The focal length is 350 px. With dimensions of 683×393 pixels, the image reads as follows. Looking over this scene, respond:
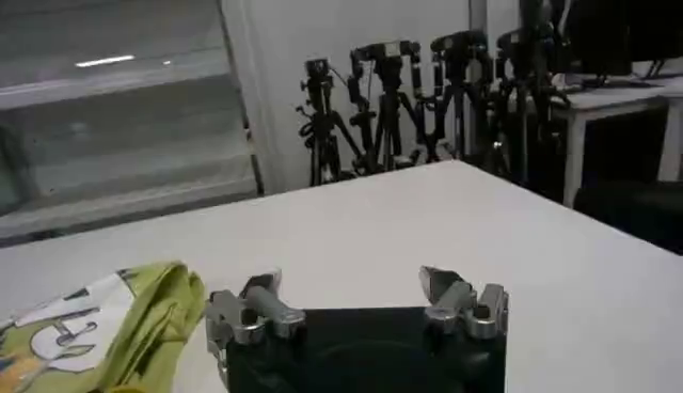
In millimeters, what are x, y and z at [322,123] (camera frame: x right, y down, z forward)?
(-75, -262, 1163)

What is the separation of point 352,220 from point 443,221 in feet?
0.453

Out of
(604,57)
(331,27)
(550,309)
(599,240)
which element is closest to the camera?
(550,309)

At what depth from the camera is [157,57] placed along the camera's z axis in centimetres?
136.8

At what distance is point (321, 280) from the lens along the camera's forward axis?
1.327 ft

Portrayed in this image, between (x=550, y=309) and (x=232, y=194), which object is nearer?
(x=550, y=309)

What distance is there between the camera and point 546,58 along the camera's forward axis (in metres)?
1.267

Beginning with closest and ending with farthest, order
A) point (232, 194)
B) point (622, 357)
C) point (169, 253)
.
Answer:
point (622, 357), point (169, 253), point (232, 194)

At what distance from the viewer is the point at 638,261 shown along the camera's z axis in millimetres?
345

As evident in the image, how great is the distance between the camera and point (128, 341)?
0.296 m

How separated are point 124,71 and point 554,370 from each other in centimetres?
162.6

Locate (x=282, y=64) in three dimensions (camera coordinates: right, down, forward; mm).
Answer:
(-283, -616, 1571)

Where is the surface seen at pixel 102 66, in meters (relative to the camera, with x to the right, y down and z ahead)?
(-0.931, -0.522, 1.341)

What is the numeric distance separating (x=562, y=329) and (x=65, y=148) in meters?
1.696

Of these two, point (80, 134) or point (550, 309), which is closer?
point (550, 309)

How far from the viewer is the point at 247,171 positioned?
1.237m

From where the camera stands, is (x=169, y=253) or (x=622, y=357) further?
(x=169, y=253)

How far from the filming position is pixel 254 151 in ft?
3.355

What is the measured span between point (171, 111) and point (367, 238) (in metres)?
1.225

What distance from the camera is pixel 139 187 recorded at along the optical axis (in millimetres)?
1275

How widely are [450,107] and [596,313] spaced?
132.5cm

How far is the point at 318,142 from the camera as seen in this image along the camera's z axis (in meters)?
1.220

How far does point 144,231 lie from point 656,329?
72.0 cm
